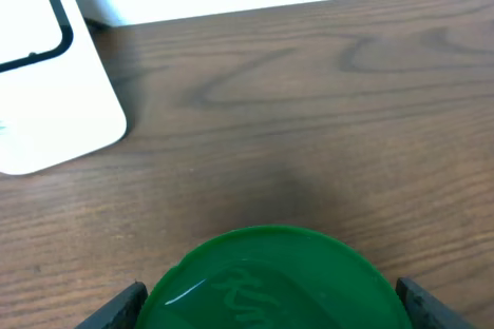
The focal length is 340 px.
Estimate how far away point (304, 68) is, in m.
0.294
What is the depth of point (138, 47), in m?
0.303
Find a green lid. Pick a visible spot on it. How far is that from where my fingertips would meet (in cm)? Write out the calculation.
Where the fingertips would meet: pixel (266, 313), depth ≈ 9.5 cm
Green lid: pixel (273, 307), depth ≈ 8.1 cm
Ahead = object depth − fingertip depth = 8.1 − 9.5 = -1.4 cm
Right of the fingertips ≈ 0.2 cm
Down from the fingertips ≈ -0.7 cm
Total distance = √(ahead² + right² + down²) = √((-1.4)² + 0.2² + (-0.7)²) = 1.6 cm
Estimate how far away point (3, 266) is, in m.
0.202
